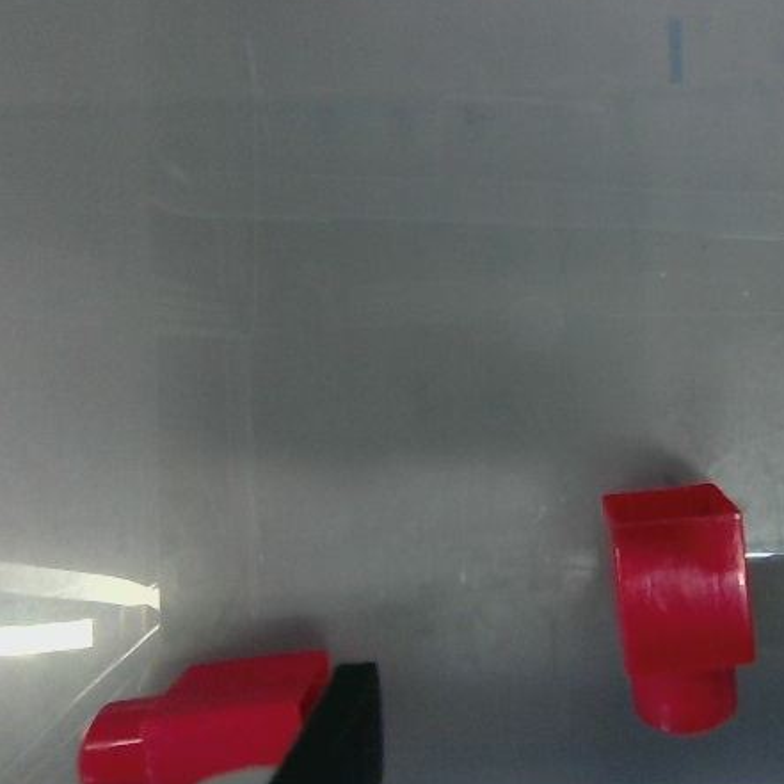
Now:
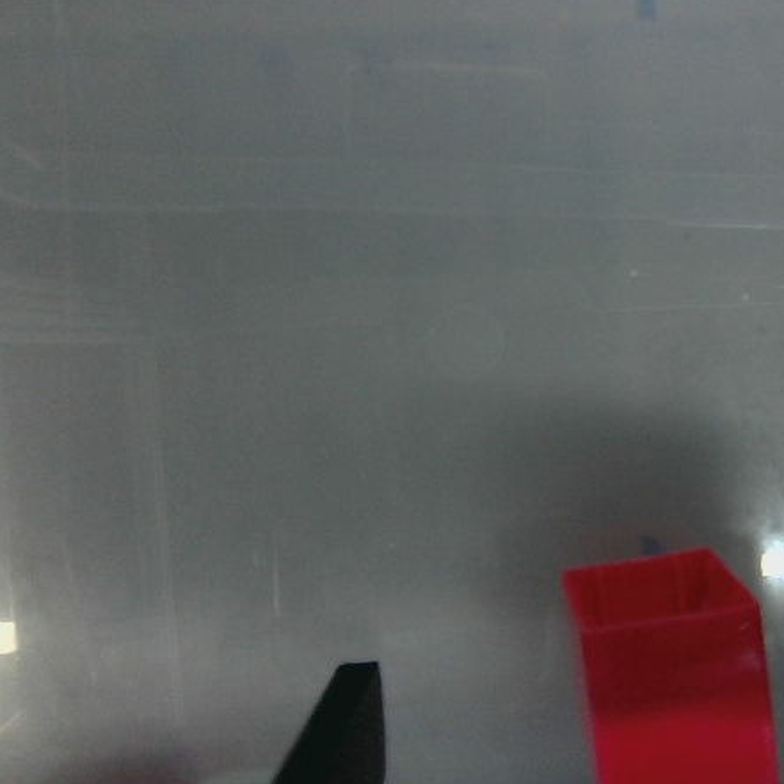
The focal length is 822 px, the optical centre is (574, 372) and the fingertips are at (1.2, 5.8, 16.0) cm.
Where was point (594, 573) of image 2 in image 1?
[625, 497]
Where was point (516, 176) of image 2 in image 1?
[572, 198]
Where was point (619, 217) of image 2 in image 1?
[653, 230]
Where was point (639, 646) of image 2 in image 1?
[651, 537]
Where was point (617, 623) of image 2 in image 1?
[640, 521]
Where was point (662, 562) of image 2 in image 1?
[676, 492]
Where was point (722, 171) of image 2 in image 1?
[734, 196]
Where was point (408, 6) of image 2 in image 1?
[496, 74]
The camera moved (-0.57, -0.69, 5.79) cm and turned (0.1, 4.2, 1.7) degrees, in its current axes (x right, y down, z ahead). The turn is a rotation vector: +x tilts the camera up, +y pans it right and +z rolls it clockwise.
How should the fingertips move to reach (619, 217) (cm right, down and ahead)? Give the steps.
In image 1: (653, 230)
Lens distortion: small
With the camera's turn undone = (653, 230) rotated by (-0.1, -4.2, -1.7) degrees = (588, 231)
Shift in x = 588 − 619 = -31 px
Pixels from centre = 588 − 574 = 14 px
Depth = (focal length × move right − pixels from centre × move ahead) / shift = (822 × (-0.57) − 14 × 5.79) / (-31) = (-468.54 − 81.06) / (-31) = -549.6 / (-31) = 17.7 cm
Right of the camera = (x − centre x) × depth / focal length = (619 − 574) × 17.7 / 822 = 1.0 cm
Down from the camera = (y − centre y) × depth / focal length = (217 − 372) × 17.7 / 822 = -3.3 cm
Offset = (right, down, depth) − fingertips = (1.0, -3.3, 17.7) − (1.2, 5.8, 16.0) = (-0.2, -9.1, 1.7) cm
Between the fingers? no
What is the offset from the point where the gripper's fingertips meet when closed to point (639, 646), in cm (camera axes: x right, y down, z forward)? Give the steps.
In image 1: (651, 537)
Lens distortion: small
With the camera's turn undone = (651, 537) rotated by (-0.1, -4.2, -1.7) degrees = (595, 536)
Shift in y = 536 − 646 = -110 px
Pixels from centre = 536 − 372 = 164 px
Depth = (focal length × move down − pixels from centre × move ahead) / shift = (822 × (-0.69) − 164 × 5.79) / (-110) = (-567.18 − 949.56) / (-110) = -1516.74 / (-110) = 13.8 cm
Right of the camera = (x − centre x) × depth / focal length = (639 − 574) × 13.8 / 822 = 1.1 cm
Down from the camera = (y − centre y) × depth / focal length = (646 − 372) × 13.8 / 822 = 4.6 cm
Offset = (right, down, depth) − fingertips = (1.1, 4.6, 13.8) − (1.2, 5.8, 16.0) = (-0.1, -1.2, -2.2) cm
Between the fingers? maybe
